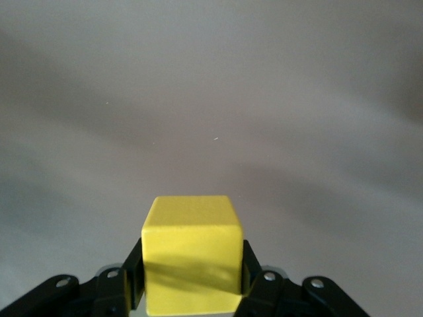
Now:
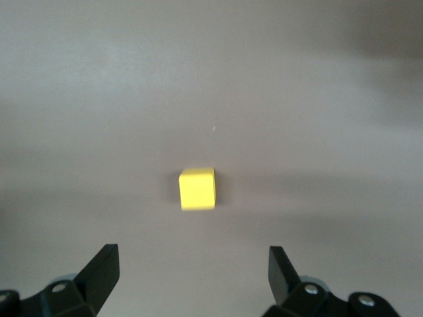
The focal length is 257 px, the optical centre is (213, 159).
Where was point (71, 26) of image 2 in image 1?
out of view
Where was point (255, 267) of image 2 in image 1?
hidden
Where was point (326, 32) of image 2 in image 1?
[372, 77]
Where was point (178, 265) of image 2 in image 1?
hidden
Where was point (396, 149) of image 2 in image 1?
[389, 217]
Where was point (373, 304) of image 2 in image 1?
on the gripper
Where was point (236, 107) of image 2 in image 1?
[245, 127]
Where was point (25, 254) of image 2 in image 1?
[6, 194]
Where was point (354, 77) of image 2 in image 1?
[380, 136]
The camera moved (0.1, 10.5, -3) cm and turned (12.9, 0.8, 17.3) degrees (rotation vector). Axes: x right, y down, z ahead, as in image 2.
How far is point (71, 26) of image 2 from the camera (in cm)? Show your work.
In image 1: out of view, so can't triangulate
Estimated depth: about 38.7 cm
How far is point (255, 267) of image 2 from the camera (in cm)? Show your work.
In image 1: hidden, so can't triangulate
Estimated depth: about 44.4 cm
